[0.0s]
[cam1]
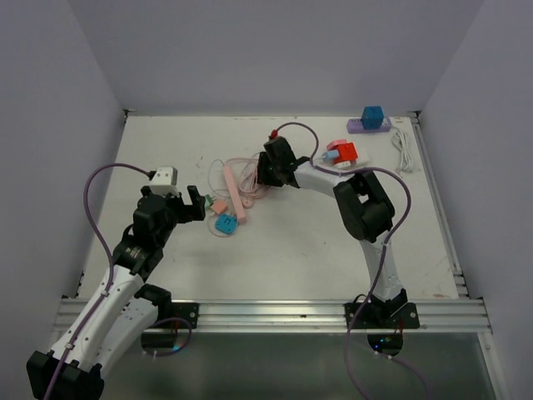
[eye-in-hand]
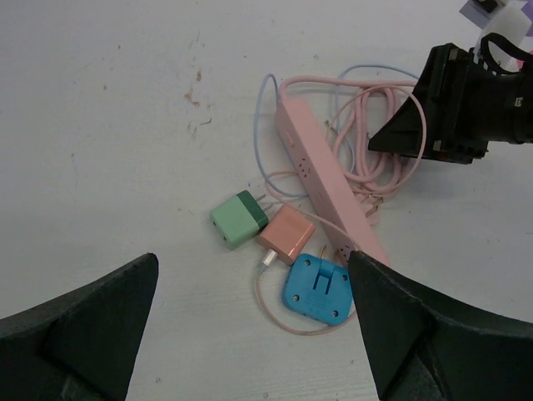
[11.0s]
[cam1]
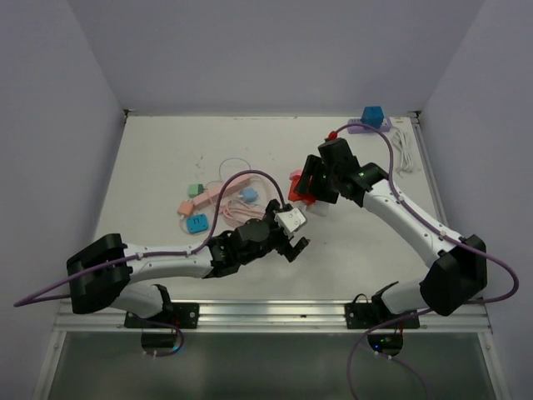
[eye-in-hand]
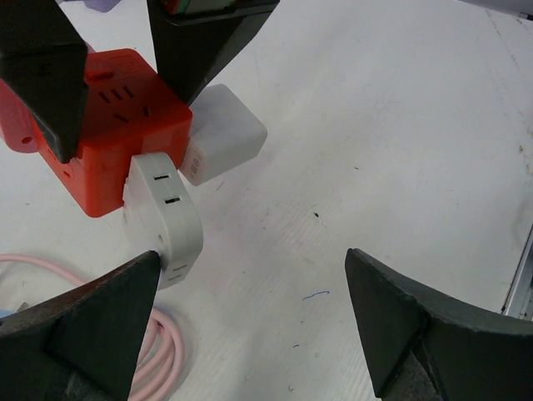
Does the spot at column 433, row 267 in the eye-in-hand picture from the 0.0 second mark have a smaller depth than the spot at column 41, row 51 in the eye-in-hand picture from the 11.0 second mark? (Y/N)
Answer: N
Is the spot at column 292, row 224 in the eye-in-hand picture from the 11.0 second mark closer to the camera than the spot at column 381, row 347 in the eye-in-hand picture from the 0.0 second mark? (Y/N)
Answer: N
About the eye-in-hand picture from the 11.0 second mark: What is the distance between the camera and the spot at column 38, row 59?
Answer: 8.4 centimetres
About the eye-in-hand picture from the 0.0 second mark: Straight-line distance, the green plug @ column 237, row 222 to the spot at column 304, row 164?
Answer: 9.2 centimetres
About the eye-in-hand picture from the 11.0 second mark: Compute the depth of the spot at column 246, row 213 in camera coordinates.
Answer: 32.1 centimetres
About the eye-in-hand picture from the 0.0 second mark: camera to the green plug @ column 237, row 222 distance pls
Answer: 30.8 centimetres
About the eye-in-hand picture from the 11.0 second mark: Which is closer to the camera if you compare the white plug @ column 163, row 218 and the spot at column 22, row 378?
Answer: The spot at column 22, row 378
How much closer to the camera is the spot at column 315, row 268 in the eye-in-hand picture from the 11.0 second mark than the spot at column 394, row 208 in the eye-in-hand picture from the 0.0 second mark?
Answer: 8.2 centimetres
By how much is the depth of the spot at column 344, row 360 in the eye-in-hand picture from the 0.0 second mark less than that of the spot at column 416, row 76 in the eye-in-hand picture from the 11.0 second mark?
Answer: 8.1 centimetres
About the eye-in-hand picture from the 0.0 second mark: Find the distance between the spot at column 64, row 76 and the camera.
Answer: 36.3 centimetres
